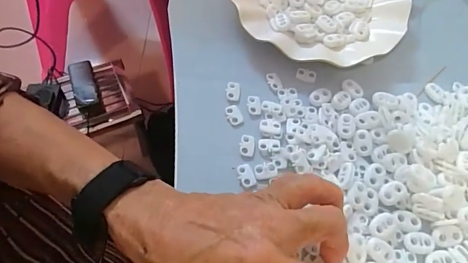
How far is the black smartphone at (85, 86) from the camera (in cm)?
92.8
